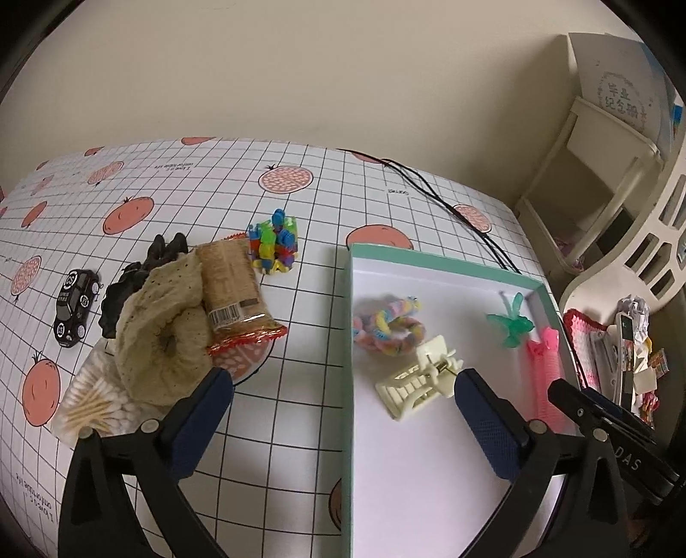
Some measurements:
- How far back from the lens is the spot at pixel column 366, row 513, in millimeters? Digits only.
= 119
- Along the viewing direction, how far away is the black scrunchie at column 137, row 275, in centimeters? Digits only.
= 13.4
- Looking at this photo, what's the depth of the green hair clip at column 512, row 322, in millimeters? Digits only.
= 217
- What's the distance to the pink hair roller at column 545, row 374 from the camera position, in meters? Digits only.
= 0.179
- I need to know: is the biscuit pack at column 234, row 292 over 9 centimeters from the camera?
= yes
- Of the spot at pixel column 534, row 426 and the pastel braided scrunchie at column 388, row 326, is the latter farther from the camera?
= yes
